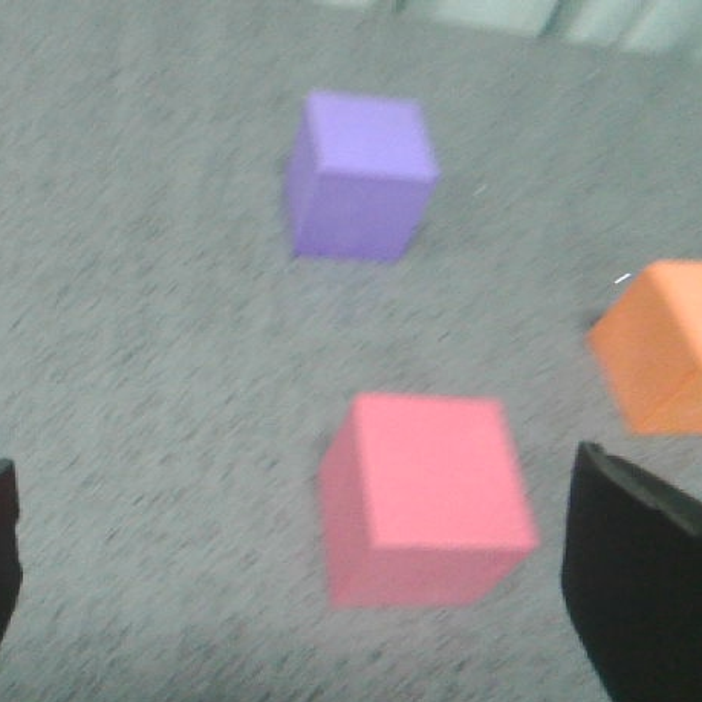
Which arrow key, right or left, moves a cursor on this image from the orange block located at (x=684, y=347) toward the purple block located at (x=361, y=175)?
left
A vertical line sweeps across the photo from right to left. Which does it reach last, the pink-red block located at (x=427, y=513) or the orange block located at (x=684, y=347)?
the pink-red block
